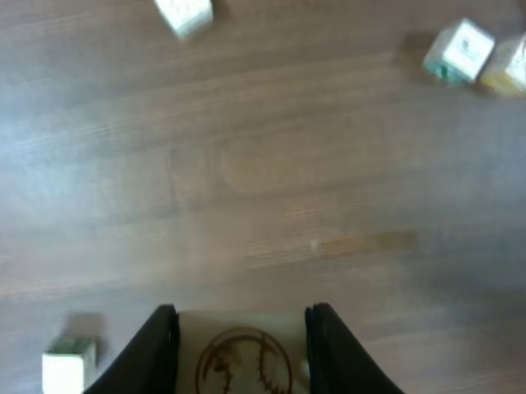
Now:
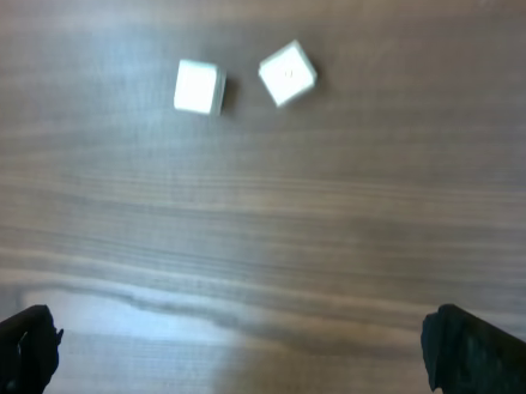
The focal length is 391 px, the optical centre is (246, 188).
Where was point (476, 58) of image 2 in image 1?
[314, 292]
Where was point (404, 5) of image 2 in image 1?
[246, 256]
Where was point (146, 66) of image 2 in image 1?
[7, 337]
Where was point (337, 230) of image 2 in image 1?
out of view
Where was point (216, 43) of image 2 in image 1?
[77, 308]
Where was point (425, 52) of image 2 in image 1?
[272, 292]
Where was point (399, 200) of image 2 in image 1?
out of view
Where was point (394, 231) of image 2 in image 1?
out of view
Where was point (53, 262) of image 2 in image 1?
out of view
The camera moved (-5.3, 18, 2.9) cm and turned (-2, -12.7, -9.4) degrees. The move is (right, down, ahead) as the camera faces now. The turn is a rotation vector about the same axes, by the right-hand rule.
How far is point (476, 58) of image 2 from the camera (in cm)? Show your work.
Same point in image 1: (314, 292)
Lens distortion: small
Corrected for the turn = (314, 292) rotated by (2, 12.7, 9.4) degrees = (389, 301)
Shift in y = 301 - 58 = 243 px
Pixels from centre = 301 - 188 = 113 px
Depth = (focal length × move down - pixels from centre × move ahead) / shift = (391 × 18 - 113 × 2.9) / 243 = (7038 - 327.7) / 243 = 6710.3 / 243 = 27.6 cm
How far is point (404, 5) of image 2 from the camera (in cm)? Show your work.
Same point in image 1: (246, 256)
Lens distortion: small
Corrected for the turn = (246, 256) rotated by (2, 12.7, 9.4) degrees = (323, 250)
Shift in y = 250 - 5 = 245 px
Pixels from centre = 250 - 188 = 62 px
Depth = (focal length × move down - pixels from centre × move ahead) / shift = (391 × 18 - 62 × 2.9) / 245 = (7038 - 179.8) / 245 = 6858.2 / 245 = 28.0 cm
